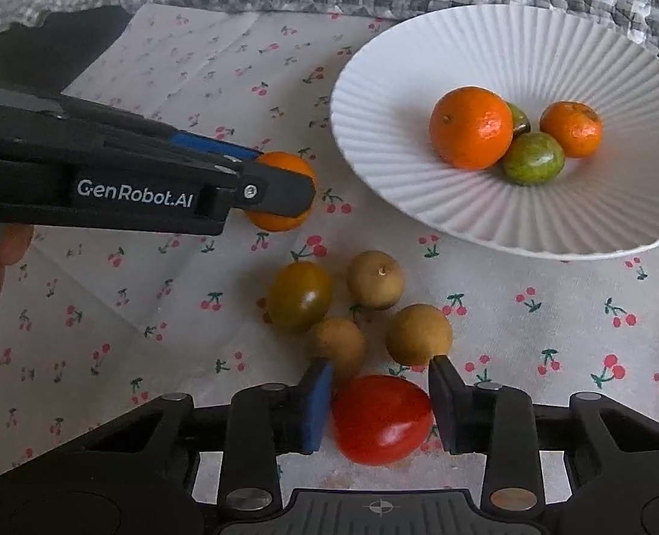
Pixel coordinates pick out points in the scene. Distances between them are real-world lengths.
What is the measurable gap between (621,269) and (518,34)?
0.17m

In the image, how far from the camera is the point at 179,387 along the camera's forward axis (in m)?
0.20

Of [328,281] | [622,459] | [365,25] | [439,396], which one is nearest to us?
[622,459]

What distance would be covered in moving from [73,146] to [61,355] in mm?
186

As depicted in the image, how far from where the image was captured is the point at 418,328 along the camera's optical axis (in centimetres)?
17.4

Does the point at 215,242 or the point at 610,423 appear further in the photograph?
the point at 215,242

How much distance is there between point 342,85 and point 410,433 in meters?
0.18

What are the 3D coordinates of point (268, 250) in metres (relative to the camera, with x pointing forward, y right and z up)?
(0.233, -0.032, 0.009)

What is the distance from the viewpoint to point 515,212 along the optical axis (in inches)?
7.45

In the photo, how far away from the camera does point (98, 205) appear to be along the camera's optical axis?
0.10m

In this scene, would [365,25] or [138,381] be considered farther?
[365,25]

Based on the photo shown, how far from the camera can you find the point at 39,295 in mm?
256

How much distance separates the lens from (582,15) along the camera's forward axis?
253mm

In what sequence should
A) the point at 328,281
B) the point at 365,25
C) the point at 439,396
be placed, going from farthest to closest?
the point at 365,25 > the point at 328,281 > the point at 439,396

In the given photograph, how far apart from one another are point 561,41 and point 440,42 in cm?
8.4

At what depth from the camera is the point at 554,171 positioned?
0.666ft

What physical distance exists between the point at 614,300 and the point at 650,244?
0.04 m

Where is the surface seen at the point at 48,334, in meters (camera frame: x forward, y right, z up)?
(0.238, -0.175, -0.041)

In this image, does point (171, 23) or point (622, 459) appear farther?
point (171, 23)

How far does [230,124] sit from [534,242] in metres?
0.23

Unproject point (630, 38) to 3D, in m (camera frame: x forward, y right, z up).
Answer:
(0.237, 0.208, 0.164)

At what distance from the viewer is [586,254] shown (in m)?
0.15

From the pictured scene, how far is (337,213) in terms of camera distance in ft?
0.77
